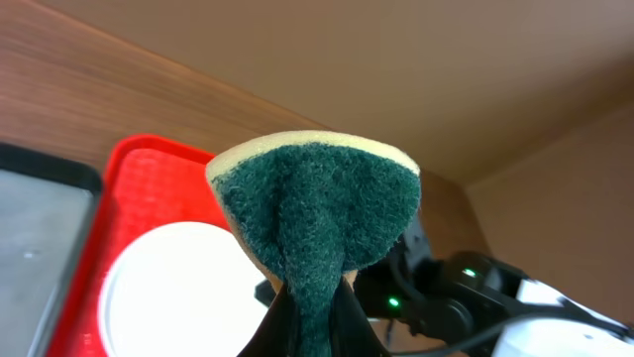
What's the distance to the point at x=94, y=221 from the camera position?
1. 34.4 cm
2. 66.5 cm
1

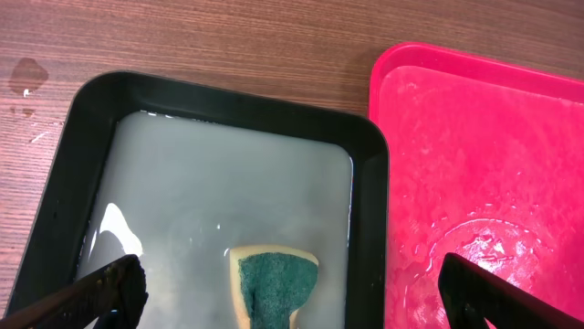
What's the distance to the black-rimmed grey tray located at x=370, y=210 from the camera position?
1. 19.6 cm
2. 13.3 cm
1

